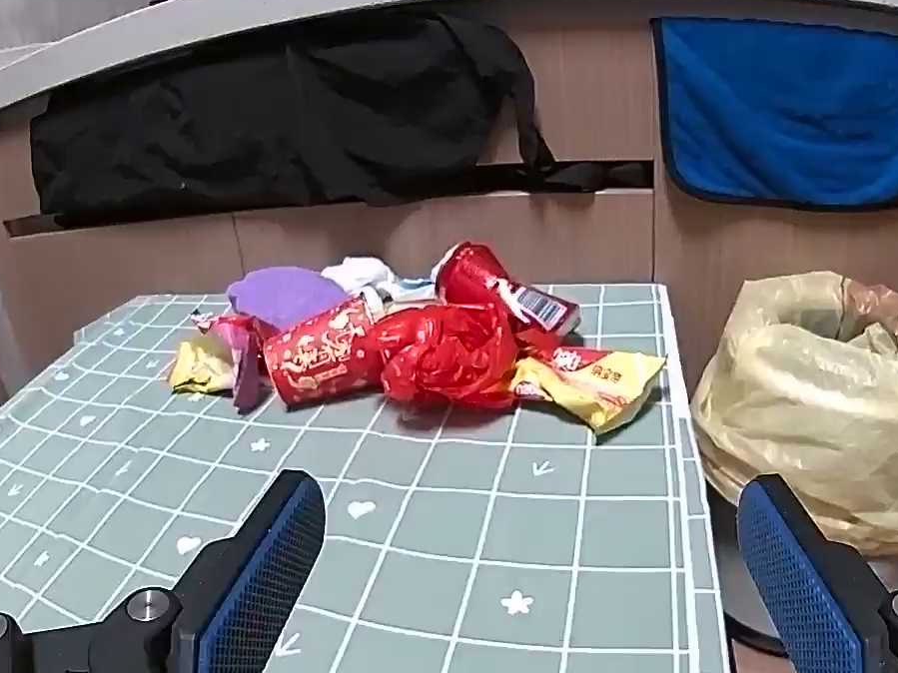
grip width for the red paper cup ... 6.0 centimeters
the red paper cup vs the black bag near x=289, y=125 nearer ... the red paper cup
nearest pick (the green checked table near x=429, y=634, the yellow bag near x=848, y=404) ... the green checked table
the red plastic bag near x=449, y=359/the red can closer to camera ... the red plastic bag
more distant of the blue towel / the yellow snack wrapper ... the blue towel
length estimate for the yellow snack wrapper ... 9.1 centimeters
